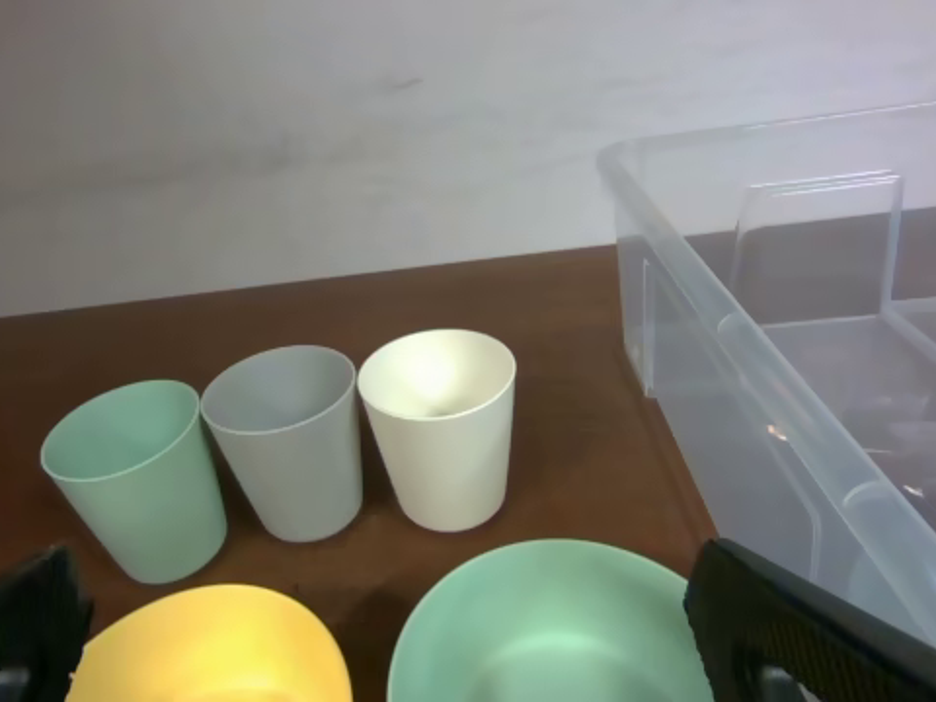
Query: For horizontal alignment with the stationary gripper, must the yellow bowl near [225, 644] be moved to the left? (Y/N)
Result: N.
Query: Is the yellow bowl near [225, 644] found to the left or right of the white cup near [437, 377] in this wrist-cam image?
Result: Left.
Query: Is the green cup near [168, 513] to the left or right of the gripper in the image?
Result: Left.
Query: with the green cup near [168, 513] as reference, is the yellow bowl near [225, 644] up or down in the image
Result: Down.
